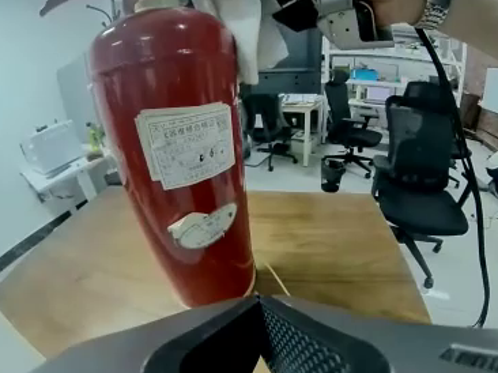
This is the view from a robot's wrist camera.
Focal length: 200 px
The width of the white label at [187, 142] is 0.069 meters.
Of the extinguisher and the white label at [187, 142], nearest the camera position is the extinguisher.
